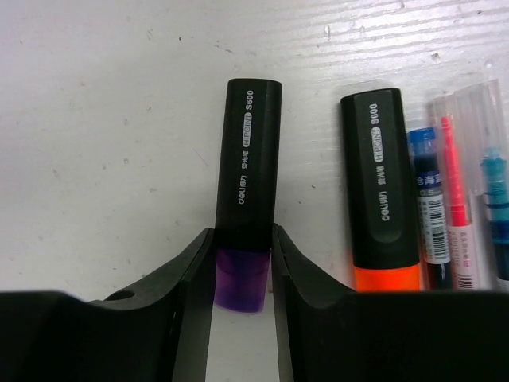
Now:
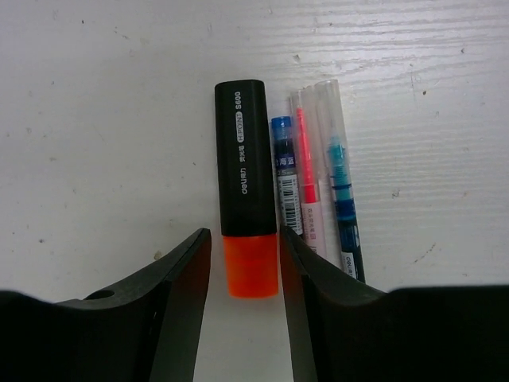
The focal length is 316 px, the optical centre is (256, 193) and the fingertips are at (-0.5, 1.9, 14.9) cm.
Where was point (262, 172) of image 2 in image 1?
[403, 194]
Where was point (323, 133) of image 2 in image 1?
[476, 144]
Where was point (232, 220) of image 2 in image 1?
[369, 251]
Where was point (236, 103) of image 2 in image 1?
[372, 117]
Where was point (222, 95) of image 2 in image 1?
[354, 109]
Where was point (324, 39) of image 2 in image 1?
[471, 31]
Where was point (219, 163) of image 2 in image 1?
[349, 186]
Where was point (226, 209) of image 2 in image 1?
[363, 239]
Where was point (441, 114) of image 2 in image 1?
out of view
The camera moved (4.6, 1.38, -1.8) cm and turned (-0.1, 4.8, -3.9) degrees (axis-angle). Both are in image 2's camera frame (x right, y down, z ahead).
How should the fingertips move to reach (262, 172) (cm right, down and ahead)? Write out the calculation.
Match in image 1: (403, 194)
Lens distortion: small
With the camera's turn undone = (403, 194) rotated by (0.1, -4.8, 3.9) degrees = (372, 202)
Disparity in x = 372 - 262 = 110 px
Pixels from centre = 372 - 256 = 116 px
Depth = (focal length · move right - pixels from centre · move ahead) / disparity = (316 · 4.6 - 116 · (-1.8)) / 110 = (1453.6 - (-208.8)) / 110 = 1662.4 / 110 = 15.1 cm
Right of the camera = (x - centre x) · depth / focal length = (262 - 256) · 15.1 / 316 = 0.3 cm
Down from the camera = (y - centre y) · depth / focal length = (172 - 193) · 15.1 / 316 = -1.0 cm
From the fingertips = (right, down, depth) - fingertips = (0.3, -1.0, 15.1) - (-0.5, 1.9, 14.9) = (0.8, -2.9, 0.2) cm
Would the fingertips close on that exact spot? no
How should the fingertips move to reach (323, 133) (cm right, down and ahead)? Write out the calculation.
Match in image 1: (476, 144)
Lens distortion: small
With the camera's turn undone = (476, 144) rotated by (0.1, -4.8, 3.9) degrees = (441, 159)
Disparity in x = 441 - 323 = 118 px
Pixels from centre = 441 - 256 = 185 px
Depth = (focal length · move right - pixels from centre · move ahead) / disparity = (316 · 4.6 - 185 · (-1.8)) / 118 = (1453.6 - (-333)) / 118 = 1786.6 / 118 = 15.1 cm
Right of the camera = (x - centre x) · depth / focal length = (323 - 256) · 15.1 / 316 = 3.2 cm
Down from the camera = (y - centre y) · depth / focal length = (133 - 193) · 15.1 / 316 = -2.9 cm
From the fingertips = (right, down, depth) - fingertips = (3.2, -2.9, 15.1) - (-0.5, 1.9, 14.9) = (3.7, -4.8, 0.2) cm
Would the fingertips close on that exact spot? no
